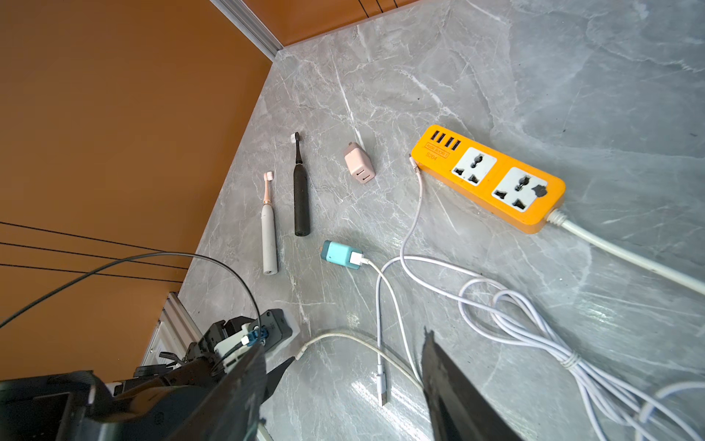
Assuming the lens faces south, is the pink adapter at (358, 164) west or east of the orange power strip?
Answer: east
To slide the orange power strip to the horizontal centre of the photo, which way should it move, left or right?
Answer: left
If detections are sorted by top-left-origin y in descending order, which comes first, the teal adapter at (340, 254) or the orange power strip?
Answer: the teal adapter
